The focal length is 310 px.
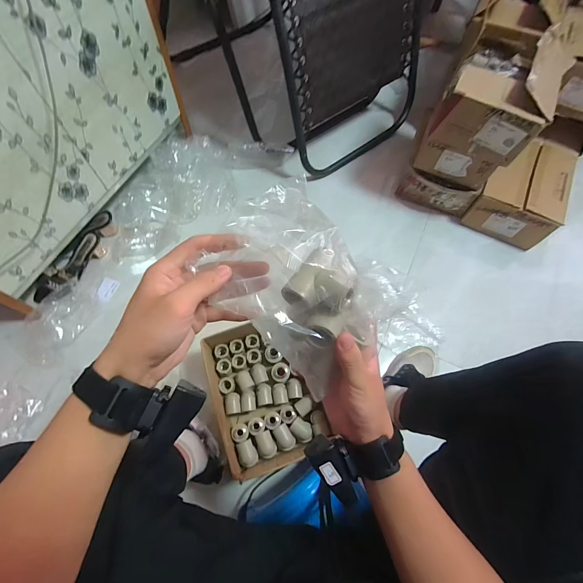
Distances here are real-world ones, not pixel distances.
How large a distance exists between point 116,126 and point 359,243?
0.764m

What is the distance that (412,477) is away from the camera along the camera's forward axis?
0.315 meters

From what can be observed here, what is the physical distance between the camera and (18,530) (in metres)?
0.212

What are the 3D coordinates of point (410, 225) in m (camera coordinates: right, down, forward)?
(0.390, -0.213, 1.035)

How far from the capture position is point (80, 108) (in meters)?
0.726

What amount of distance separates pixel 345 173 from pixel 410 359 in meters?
0.684

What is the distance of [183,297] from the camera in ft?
0.824

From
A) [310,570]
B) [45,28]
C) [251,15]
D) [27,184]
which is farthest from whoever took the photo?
[251,15]

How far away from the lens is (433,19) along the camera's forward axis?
170.0 centimetres

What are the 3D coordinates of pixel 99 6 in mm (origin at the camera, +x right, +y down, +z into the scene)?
(-409, -606, 677)

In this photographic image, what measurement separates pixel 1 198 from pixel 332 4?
0.897m

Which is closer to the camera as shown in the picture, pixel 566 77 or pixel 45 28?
pixel 45 28

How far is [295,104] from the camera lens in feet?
2.852

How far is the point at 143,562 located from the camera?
1.009ft

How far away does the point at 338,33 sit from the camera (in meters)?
0.866

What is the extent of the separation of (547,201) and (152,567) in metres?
1.229

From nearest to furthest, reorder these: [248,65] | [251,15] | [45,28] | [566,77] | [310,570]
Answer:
[310,570] < [45,28] < [566,77] < [251,15] < [248,65]

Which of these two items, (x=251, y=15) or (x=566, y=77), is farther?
(x=251, y=15)

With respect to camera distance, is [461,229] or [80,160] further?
[461,229]

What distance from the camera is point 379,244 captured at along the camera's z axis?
1027mm

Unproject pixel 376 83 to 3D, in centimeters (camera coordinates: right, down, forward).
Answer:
(29.2, -71.8, 110.2)

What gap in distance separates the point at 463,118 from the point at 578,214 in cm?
118.9

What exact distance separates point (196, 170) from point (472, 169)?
78.8cm
